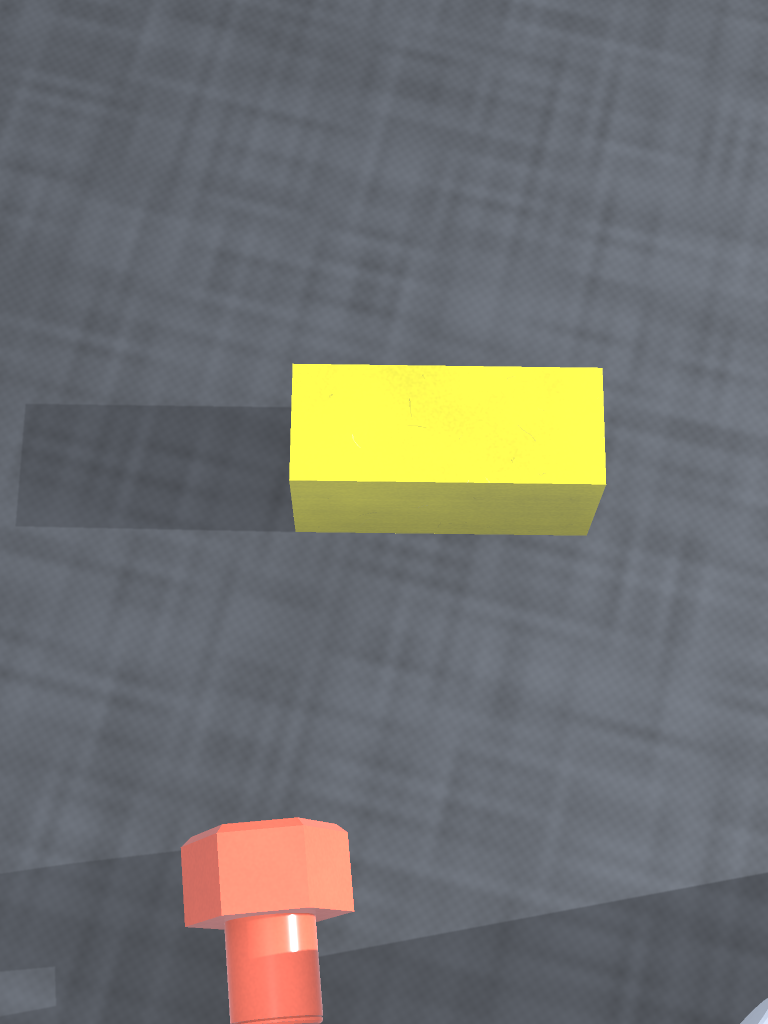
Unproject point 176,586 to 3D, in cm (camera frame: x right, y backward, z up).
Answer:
(-4.9, -41.2, -1.8)

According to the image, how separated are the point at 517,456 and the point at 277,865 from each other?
10.2 cm

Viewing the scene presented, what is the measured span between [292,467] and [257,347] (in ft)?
0.192

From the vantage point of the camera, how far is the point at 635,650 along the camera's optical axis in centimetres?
40.8

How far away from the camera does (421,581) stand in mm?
413

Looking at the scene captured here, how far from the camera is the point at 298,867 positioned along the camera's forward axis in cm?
36.0

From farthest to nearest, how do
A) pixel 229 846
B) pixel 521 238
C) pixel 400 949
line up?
pixel 521 238 → pixel 400 949 → pixel 229 846

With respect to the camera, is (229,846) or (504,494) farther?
(504,494)

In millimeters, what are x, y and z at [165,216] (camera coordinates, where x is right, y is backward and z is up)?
(-55, -443, 75)

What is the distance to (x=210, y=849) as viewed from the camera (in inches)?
14.34

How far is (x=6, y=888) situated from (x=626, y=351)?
19.4 cm

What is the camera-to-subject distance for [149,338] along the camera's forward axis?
0.432 m

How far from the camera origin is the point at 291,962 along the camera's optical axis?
14.21 inches

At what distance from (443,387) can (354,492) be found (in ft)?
0.100

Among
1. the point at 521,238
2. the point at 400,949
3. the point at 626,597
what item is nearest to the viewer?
the point at 400,949

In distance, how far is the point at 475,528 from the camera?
0.412m

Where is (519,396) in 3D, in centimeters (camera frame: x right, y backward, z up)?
(3.0, -38.9, 2.6)

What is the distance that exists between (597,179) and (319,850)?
0.618 ft

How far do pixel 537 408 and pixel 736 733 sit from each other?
0.088 m

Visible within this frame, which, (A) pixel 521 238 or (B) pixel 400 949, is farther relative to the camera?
(A) pixel 521 238

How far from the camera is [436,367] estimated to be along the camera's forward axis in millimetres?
391

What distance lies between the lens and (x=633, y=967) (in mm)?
385

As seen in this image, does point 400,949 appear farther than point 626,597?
No
